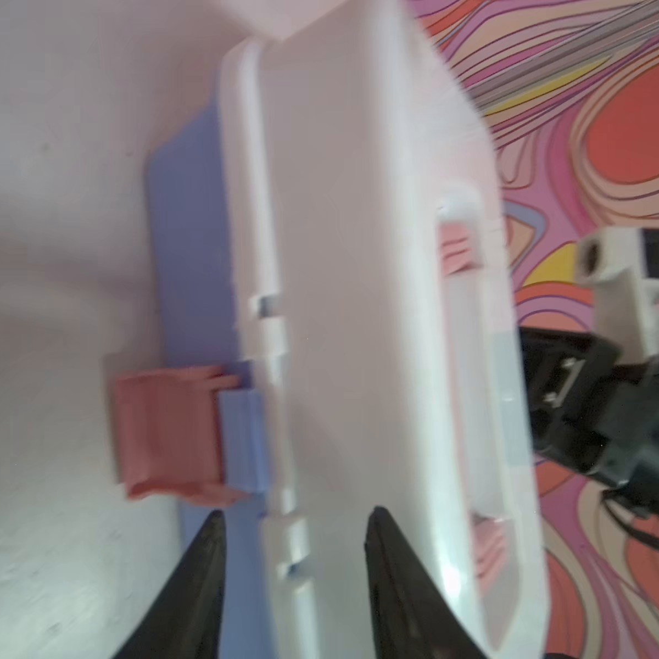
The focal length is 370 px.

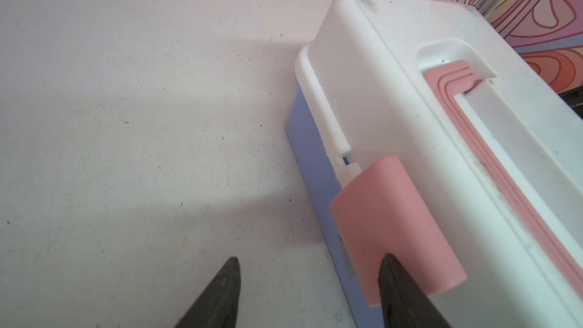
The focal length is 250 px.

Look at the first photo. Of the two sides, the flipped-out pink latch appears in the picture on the left.
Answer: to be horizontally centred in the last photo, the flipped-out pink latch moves left.
